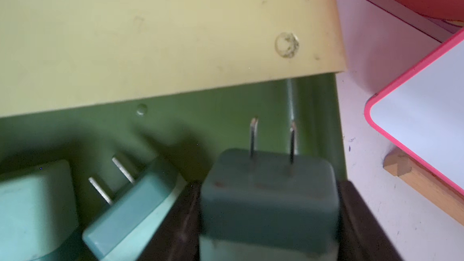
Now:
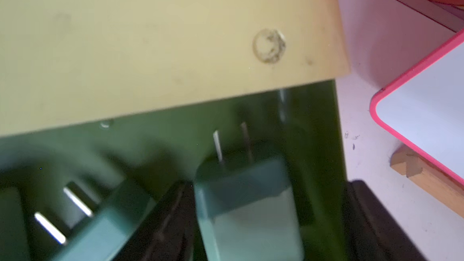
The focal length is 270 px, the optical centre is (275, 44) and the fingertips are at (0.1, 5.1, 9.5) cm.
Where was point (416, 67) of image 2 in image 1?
[407, 73]
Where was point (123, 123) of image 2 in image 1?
[157, 111]
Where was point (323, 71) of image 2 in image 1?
[328, 65]
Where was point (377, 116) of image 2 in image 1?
[371, 119]
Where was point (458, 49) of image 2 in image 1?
[442, 57]
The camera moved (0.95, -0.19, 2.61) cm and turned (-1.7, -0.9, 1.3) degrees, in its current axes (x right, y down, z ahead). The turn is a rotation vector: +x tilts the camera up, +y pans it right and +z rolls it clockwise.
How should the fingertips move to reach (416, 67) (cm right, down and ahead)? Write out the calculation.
Same point in image 1: (407, 73)
Lens distortion: small
Without the rotation = (407, 73) rotated by (1.7, 0.9, -1.3) degrees = (412, 62)
Shift in y = 62 − 67 = -5 px, too small to triangulate
Depth ≈ 21.7 cm
Right of the camera = (x − centre x) × depth / focal length = (416 − 275) × 21.7 / 270 = 11.3 cm
Down from the camera = (y − centre y) × depth / focal length = (67 − 44) × 21.7 / 270 = 1.8 cm
Offset = (right, down, depth) − fingertips = (11.3, 1.8, 21.7) − (0.1, 5.1, 9.5) = (11.2, -3.3, 12.2) cm
Would closing now pinch that exact spot? no
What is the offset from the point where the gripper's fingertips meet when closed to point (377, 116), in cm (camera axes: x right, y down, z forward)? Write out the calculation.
Same point in image 1: (371, 119)
Lens distortion: small
Without the rotation = (371, 119) rotated by (1.7, 0.9, -1.3) degrees = (377, 109)
Shift in y = 109 − 116 = -7 px, too small to triangulate
Depth ≈ 25.6 cm
Right of the camera ≈ 9.7 cm
Down from the camera ≈ 6.4 cm
Offset = (right, down, depth) − fingertips = (9.7, 6.4, 25.6) − (0.1, 5.1, 9.5) = (9.6, 1.3, 16.1) cm
Would closing now pinch that exact spot? no
